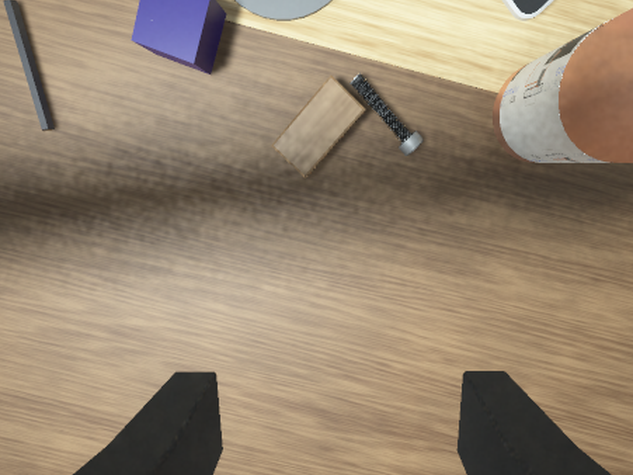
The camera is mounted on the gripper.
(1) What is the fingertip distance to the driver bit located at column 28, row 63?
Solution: 33.9 centimeters
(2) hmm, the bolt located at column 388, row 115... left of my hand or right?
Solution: Right
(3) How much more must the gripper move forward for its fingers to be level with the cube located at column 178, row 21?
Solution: 21.8 centimeters
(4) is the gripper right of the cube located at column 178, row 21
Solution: Yes
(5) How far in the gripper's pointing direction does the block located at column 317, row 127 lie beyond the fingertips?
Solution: 23.5 centimeters
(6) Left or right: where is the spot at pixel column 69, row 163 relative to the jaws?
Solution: Left
